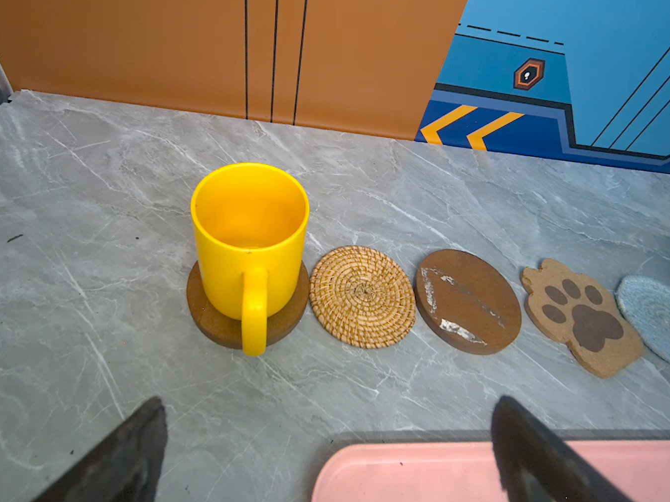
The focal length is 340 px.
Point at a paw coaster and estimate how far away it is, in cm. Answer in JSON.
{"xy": [569, 305], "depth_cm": 36.2}
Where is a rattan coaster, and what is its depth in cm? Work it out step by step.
Pixel: (360, 288)
Edges: (310, 297), (413, 297)
Apparent size = 413 - 310 = 103 px
Physical size ≈ 10.3 cm
Distance from the camera = focal length × physical size / apparent size = 340 × 10.3 / 103 = 34.0 cm
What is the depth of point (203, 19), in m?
0.43
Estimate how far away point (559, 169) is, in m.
0.56
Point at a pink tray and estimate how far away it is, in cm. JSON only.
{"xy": [390, 486], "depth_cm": 23.3}
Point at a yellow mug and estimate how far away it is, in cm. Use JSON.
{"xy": [250, 201], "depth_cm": 27.7}
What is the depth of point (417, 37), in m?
0.46
